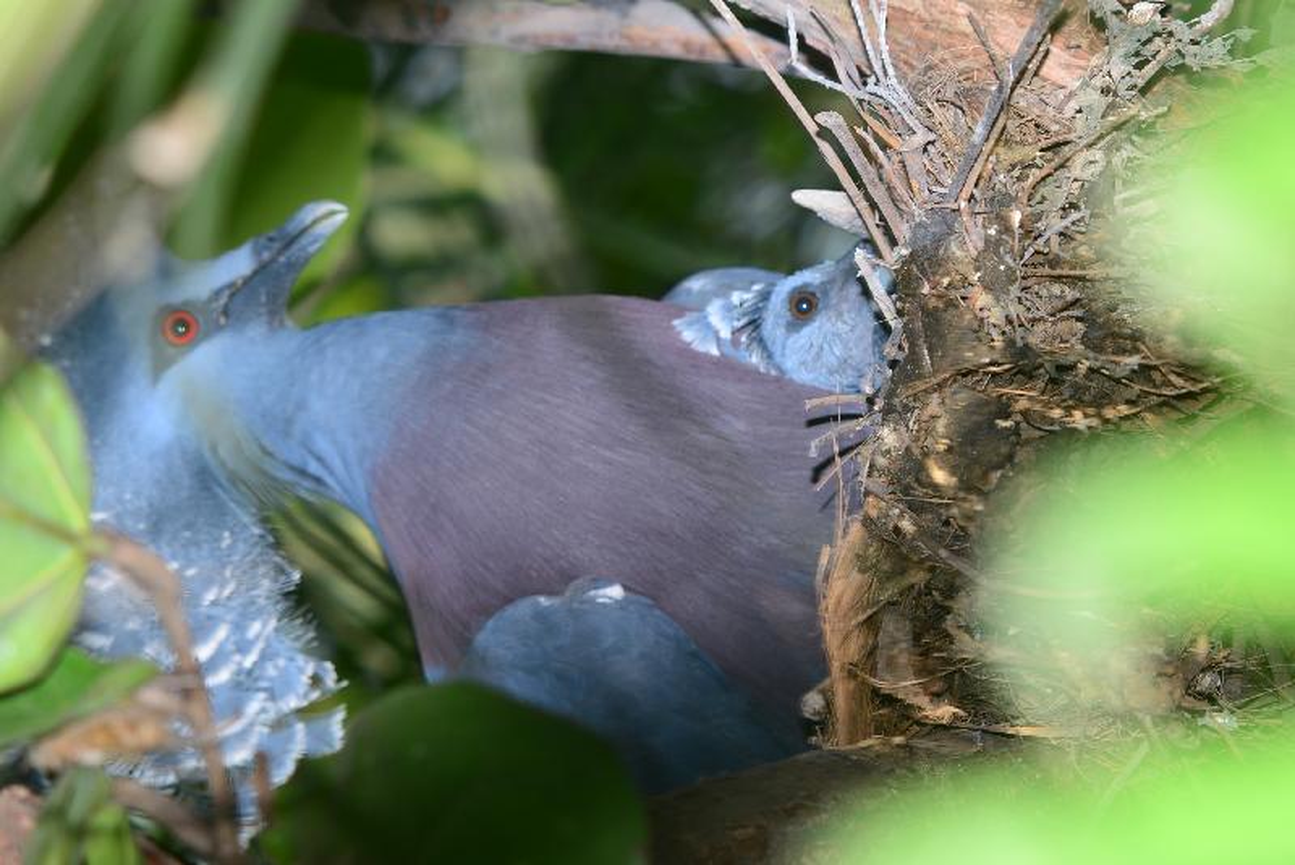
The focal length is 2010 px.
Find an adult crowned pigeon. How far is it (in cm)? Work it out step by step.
Position in the image: (473, 494)
Edge pixels: (52, 352), (816, 605)
Size in pixels = √((816 − 52)² + (605 − 352)²) = 805 px
True size ≈ 30.0 cm
Depth = focal length × true size ÷ size in pixels = 2010 × 30.0 ÷ 805 = 74.9 cm
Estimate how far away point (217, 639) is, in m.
0.76
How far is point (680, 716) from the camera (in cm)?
71.3
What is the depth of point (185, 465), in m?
0.78
